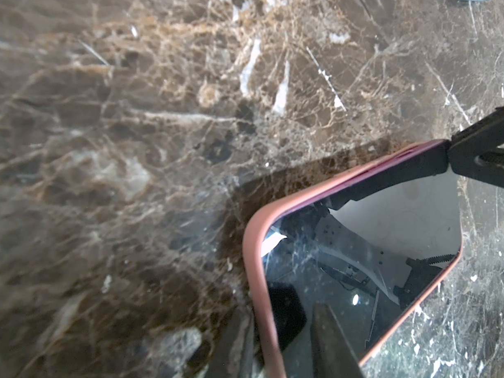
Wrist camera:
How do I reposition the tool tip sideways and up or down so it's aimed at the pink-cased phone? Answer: left 3 millimeters and up 33 millimeters
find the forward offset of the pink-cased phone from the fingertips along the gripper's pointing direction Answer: around 15 millimeters
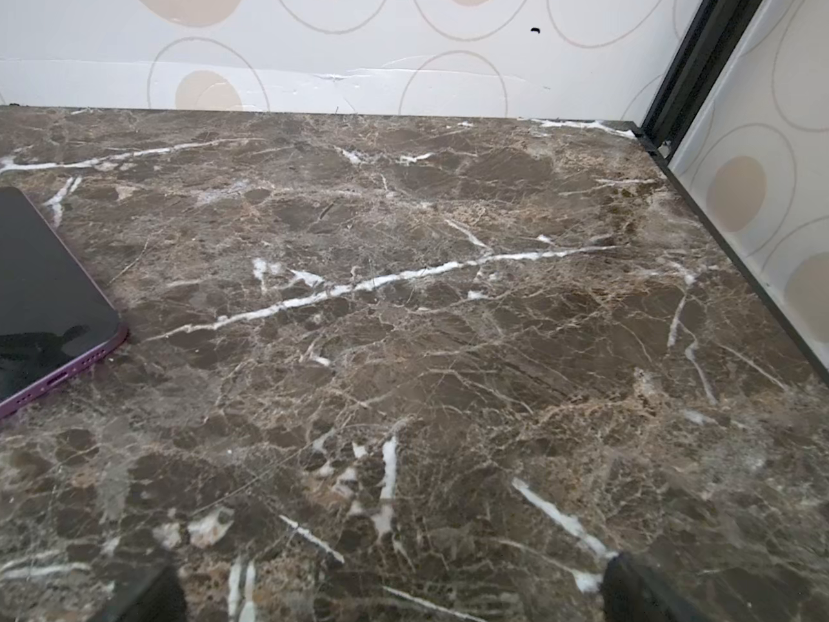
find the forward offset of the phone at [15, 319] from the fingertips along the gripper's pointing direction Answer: around 129 millimeters
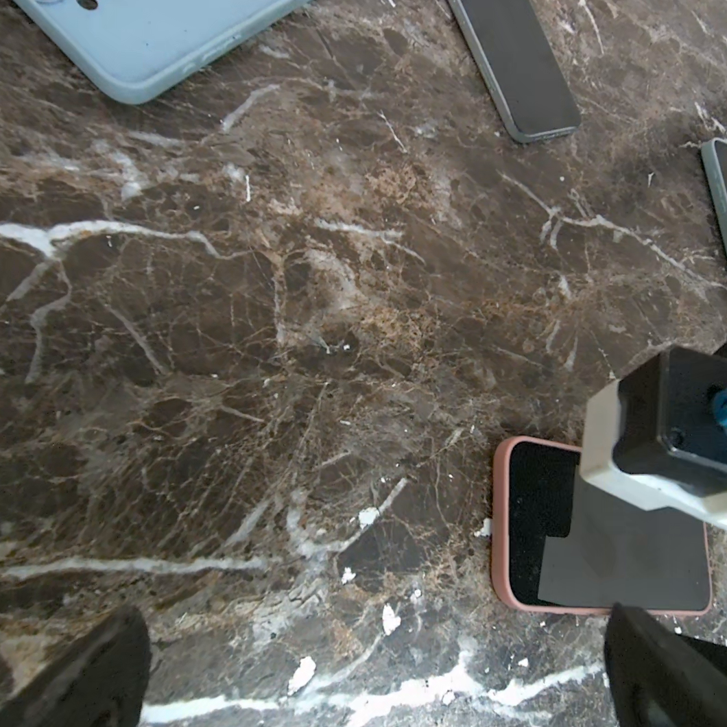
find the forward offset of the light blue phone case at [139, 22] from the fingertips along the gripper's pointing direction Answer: around 185 millimeters
